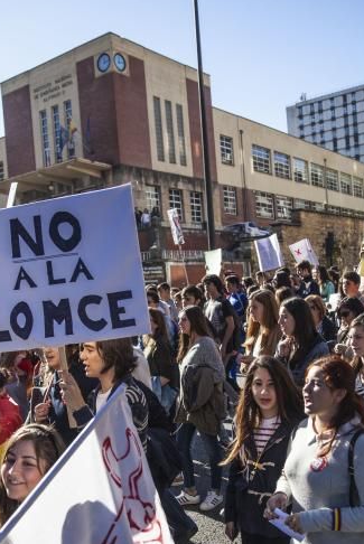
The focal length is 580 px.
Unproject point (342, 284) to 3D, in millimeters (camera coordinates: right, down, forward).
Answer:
(2105, 173, 7725)

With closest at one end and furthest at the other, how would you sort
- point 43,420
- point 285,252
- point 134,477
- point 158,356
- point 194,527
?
point 134,477 < point 43,420 < point 194,527 < point 158,356 < point 285,252

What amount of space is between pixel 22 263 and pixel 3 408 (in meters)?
1.27

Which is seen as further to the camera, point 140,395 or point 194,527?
point 194,527

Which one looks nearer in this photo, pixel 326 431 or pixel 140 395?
pixel 326 431

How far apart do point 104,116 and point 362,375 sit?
92.0 feet

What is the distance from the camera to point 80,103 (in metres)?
31.1

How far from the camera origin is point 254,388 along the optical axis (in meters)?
3.11

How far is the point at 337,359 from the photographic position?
106 inches

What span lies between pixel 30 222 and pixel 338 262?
37.5 meters

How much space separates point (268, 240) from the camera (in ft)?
38.0

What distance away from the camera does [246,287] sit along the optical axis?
39.8 ft

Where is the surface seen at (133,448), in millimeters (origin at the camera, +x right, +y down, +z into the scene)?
(-193, 709, 2302)

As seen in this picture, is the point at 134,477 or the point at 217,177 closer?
the point at 134,477

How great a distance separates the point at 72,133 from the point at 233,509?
3000 cm

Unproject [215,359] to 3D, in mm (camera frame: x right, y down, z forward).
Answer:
(306, 802, 5287)

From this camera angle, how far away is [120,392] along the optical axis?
2.25 metres

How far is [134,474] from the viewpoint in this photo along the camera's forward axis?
7.48 ft

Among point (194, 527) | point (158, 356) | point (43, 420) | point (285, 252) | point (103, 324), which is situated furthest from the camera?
point (285, 252)

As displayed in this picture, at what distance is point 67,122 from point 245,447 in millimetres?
30862

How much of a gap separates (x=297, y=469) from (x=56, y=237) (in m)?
1.61

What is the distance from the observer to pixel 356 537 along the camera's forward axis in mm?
2397

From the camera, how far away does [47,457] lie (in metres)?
2.48
